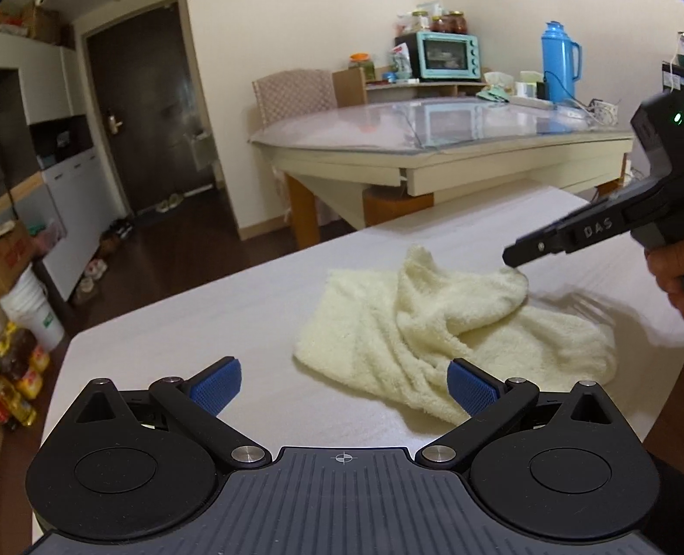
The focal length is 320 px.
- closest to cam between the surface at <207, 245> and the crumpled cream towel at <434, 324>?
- the crumpled cream towel at <434, 324>
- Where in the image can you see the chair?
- <295, 95>
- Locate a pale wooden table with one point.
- <211, 324>
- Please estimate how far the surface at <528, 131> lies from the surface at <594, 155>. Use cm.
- ~29.9 cm
